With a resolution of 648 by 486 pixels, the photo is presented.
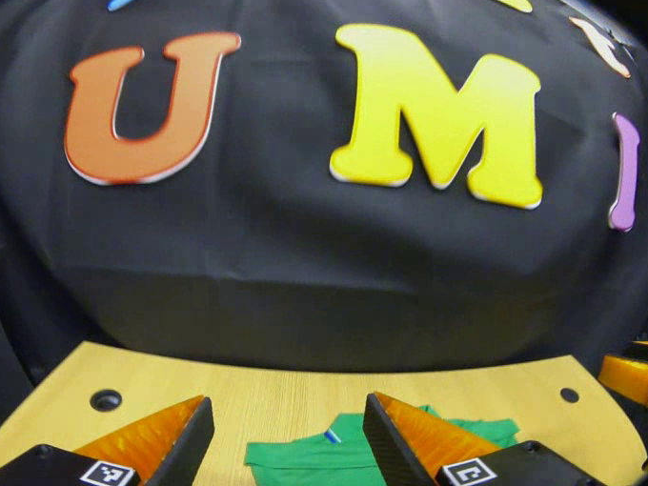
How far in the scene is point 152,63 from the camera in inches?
12.49

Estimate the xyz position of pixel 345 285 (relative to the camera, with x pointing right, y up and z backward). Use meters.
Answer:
(0.028, -0.060, -0.380)

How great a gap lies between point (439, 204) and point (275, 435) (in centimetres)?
38.9

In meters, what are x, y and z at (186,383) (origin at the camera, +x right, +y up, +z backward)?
(-0.202, -0.233, -0.371)

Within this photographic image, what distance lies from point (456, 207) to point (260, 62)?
1.080ft

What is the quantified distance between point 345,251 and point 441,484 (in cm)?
32.3

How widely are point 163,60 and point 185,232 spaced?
0.297 m

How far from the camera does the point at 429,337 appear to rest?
1.358 ft

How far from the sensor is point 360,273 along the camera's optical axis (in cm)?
37.8

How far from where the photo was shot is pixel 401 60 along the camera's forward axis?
1.052 ft

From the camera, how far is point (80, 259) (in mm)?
350

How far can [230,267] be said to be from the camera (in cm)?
36.9

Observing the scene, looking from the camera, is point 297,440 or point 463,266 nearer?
point 297,440

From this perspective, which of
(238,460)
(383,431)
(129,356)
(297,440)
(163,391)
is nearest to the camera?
(383,431)

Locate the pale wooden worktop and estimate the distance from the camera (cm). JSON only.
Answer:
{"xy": [277, 391], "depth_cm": 38.9}

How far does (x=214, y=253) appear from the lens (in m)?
0.366

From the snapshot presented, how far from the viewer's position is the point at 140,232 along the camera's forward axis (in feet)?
1.159

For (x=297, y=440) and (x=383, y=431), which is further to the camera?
(x=297, y=440)
